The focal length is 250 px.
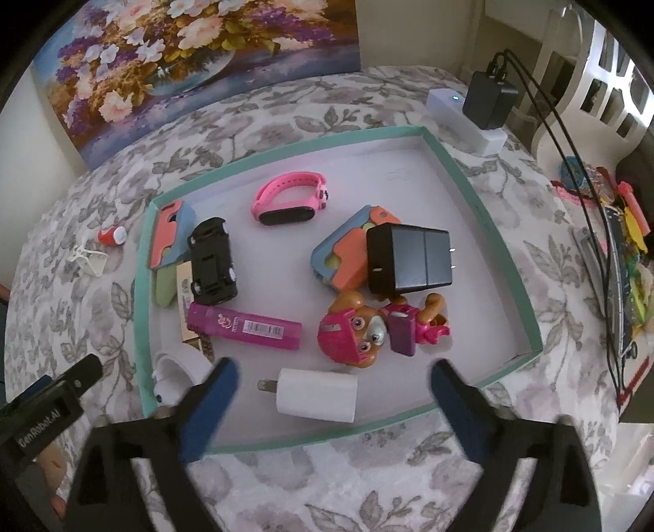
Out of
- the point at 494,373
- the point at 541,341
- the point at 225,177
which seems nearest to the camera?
the point at 541,341

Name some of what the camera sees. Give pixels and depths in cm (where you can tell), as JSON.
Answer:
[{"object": "teal-rimmed tray", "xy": [462, 172], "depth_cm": 18.2}, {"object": "pink watch band", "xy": [286, 196]}, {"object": "magenta tube", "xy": [245, 325], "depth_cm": 15.9}, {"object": "white plug", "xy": [317, 394], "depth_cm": 12.3}, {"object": "black charger", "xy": [408, 259], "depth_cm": 14.1}, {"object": "white power strip", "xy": [466, 119], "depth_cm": 21.8}]

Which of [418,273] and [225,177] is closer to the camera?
[418,273]

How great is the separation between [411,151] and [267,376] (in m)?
0.252

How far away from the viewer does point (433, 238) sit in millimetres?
149

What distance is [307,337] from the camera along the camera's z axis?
174 mm

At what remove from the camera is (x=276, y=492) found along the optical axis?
139 millimetres

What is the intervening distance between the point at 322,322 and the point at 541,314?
0.194m

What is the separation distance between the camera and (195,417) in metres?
0.067

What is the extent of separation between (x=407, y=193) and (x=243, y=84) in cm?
34.8

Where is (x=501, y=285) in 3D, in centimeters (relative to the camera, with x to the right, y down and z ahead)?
(13.9, -0.3, 17.2)

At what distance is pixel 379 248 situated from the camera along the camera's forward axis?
0.149m

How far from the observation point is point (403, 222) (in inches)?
7.86

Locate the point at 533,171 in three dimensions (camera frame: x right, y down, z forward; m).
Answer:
(0.266, -0.154, 0.224)

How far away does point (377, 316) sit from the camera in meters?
0.145

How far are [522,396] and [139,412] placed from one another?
337 millimetres

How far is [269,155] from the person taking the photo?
20.7 centimetres

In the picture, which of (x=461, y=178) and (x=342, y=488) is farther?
(x=461, y=178)
